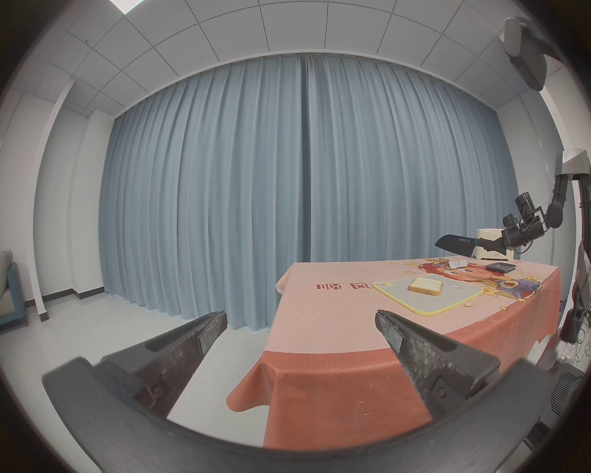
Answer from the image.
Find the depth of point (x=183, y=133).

Roughly 123.5 centimeters

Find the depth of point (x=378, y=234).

Roughly 118.0 centimeters

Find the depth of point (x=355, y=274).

Roughly 51.3 centimeters

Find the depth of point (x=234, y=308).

Roughly 129.9 centimeters

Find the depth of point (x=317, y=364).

Roughly 15.3 centimeters

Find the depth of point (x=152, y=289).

Roughly 133.9 centimeters

